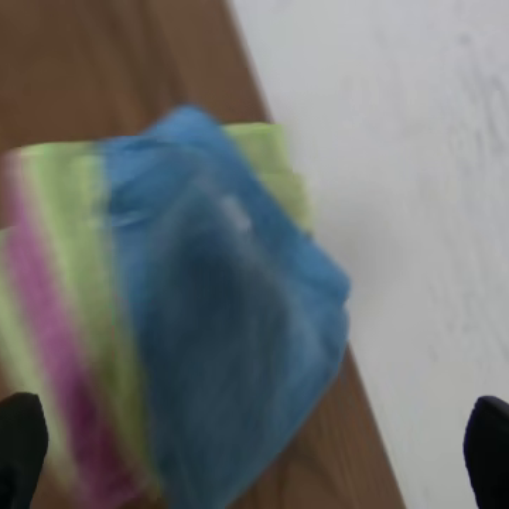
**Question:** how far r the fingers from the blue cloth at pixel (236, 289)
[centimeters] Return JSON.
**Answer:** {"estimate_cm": 12.1}

